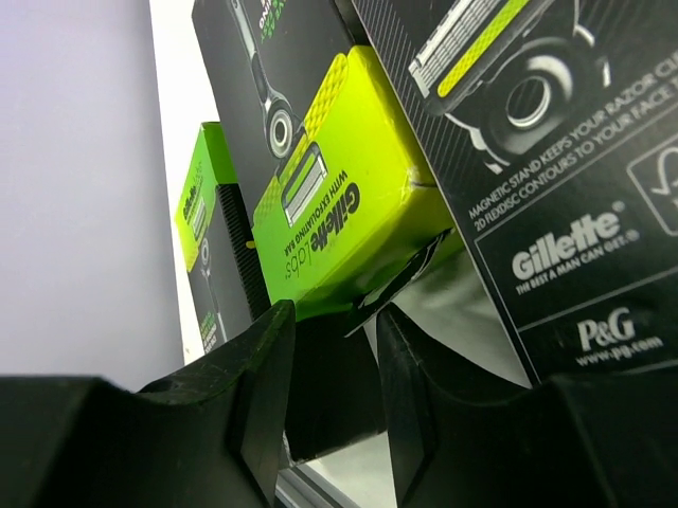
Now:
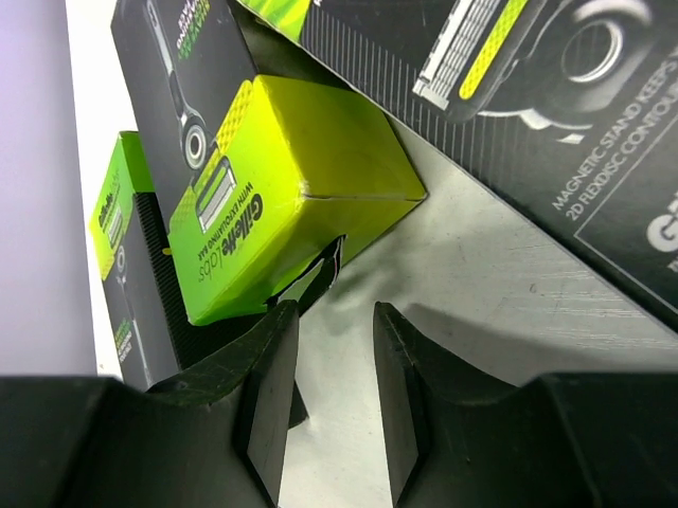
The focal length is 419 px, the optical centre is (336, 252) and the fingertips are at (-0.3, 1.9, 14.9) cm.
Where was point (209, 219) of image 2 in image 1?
[296, 212]
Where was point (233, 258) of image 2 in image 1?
[324, 254]
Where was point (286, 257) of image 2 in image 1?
[385, 254]
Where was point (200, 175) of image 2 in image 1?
[286, 164]
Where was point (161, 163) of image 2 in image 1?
[244, 153]
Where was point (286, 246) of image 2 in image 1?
[387, 241]
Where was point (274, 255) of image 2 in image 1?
[373, 252]
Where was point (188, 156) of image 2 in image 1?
[272, 143]
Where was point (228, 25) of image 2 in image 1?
out of view
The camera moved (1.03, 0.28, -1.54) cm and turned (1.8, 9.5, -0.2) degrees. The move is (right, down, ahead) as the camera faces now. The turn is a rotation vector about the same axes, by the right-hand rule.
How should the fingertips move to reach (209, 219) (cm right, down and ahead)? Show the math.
In image 1: (296, 212)
Lens distortion: small, but the shift is too small to rely on once the turn is undone
Depth by eye ~ 16.0 cm
Right of the camera = (x - centre x) * depth / focal length = (209 - 336) * 16.0 / 419 = -4.8 cm
Down from the camera = (y - centre y) * depth / focal length = (219 - 252) * 16.0 / 419 = -1.3 cm
From the fingertips = (right, down, depth) - fingertips = (-4.8, -1.3, 16.0) - (-0.3, 1.9, 14.9) = (-4.5, -3.2, 1.1) cm
Is that point where the fingertips would close? no
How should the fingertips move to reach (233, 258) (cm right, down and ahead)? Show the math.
In image 1: (324, 254)
Lens distortion: small
Corrected for the turn = (324, 254) rotated by (-1.8, -9.5, 0.2) degrees = (253, 267)
Shift in x = 253 - 233 = 20 px
Pixels from centre = 253 - 336 = -83 px
Depth = (focal length * move right - pixels from centre * move ahead) / shift = (419 * 1.03 - (-83) * (-1.54)) / 20 = (431.57 - 127.82) / 20 = 303.75 / 20 = 15.2 cm
Right of the camera = (x - centre x) * depth / focal length = (233 - 336) * 15.2 / 419 = -3.7 cm
Down from the camera = (y - centre y) * depth / focal length = (258 - 252) * 15.2 / 419 = 0.2 cm
From the fingertips = (right, down, depth) - fingertips = (-3.7, 0.2, 15.2) - (-0.3, 1.9, 14.9) = (-3.4, -1.7, 0.3) cm
Is that point where the fingertips would close? maybe
